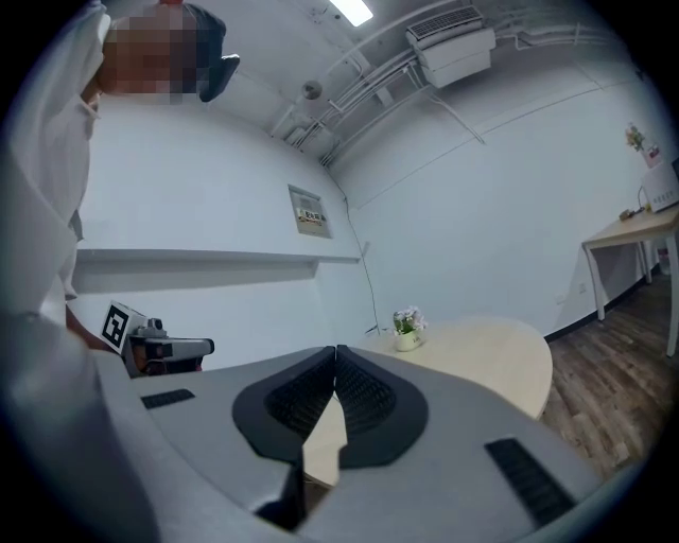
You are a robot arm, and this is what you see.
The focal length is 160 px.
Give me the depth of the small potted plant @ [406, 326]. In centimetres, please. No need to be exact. 66 centimetres
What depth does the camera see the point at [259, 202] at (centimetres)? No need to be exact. 110 centimetres
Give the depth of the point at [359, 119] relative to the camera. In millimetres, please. 1772 millimetres
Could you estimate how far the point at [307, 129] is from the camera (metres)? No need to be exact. 1.63 metres
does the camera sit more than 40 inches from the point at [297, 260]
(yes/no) yes
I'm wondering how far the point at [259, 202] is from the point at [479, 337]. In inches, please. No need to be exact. 60 inches
